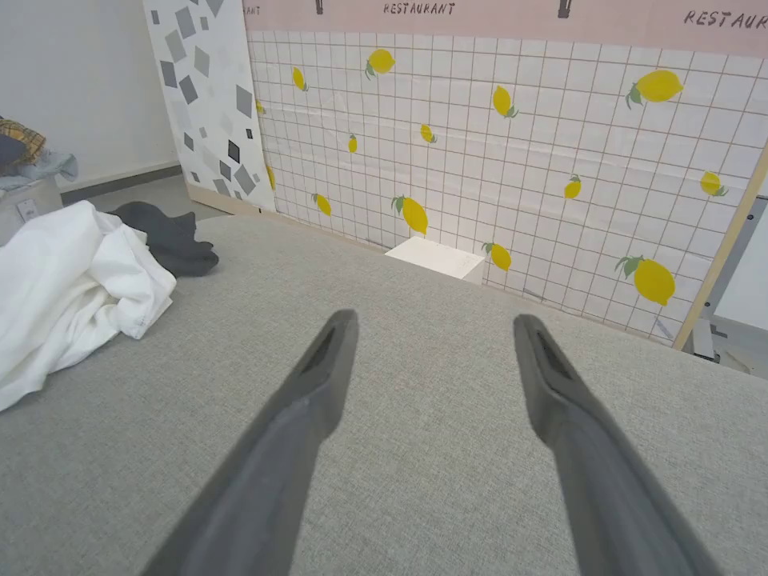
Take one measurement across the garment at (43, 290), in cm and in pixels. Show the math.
Actual span ≈ 12.1 cm
Opposite edges: (14, 234), (81, 361)
Apparent span = sqrt((81 - 14)^2 + (361 - 234)^2) = 144 px
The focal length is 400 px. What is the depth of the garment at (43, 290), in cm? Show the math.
Distance from the camera = focal length * actual span / apparent span = 400 * 12.1 / 144 = 33.6 cm
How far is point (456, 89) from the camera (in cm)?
85.5
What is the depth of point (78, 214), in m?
0.352
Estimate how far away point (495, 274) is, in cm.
100.4
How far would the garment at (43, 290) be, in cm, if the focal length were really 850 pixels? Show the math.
Distance from the camera = focal length * actual span / apparent span = 850 * 12.1 / 144 = 71.4 cm
